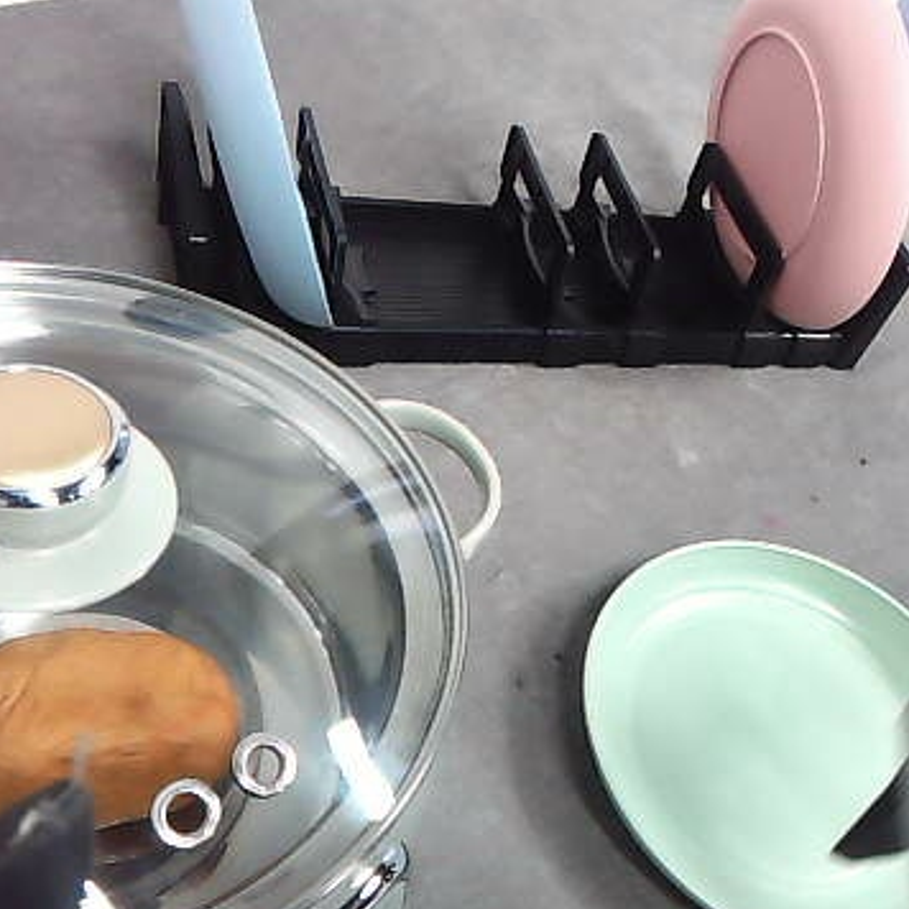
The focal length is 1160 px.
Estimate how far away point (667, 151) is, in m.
0.82
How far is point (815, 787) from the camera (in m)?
0.52
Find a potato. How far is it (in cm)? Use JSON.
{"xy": [72, 723], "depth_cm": 34.1}
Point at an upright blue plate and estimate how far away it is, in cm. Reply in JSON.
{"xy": [236, 93], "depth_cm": 45.0}
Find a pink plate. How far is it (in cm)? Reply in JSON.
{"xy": [823, 131], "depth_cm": 58.0}
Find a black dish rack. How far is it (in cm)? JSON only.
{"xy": [504, 302], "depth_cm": 66.2}
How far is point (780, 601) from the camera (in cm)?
57.4
